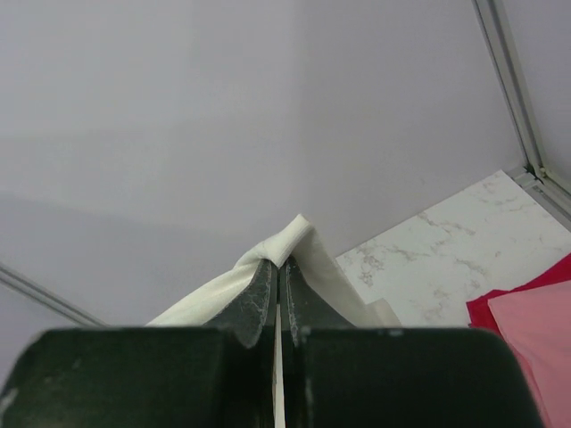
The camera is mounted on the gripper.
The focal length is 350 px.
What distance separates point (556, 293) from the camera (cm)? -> Somewhere near 47.2 centimetres.
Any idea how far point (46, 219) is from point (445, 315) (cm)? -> The distance is about 87.6 centimetres.
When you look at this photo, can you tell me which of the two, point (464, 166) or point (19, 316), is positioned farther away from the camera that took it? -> Point (19, 316) is farther.
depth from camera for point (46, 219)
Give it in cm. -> Looks like 79.9 centimetres.
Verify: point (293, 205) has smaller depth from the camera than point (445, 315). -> no
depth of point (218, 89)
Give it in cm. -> I'd estimate 64.0 centimetres.
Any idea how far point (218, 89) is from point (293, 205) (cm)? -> Just about 30.4 centimetres.
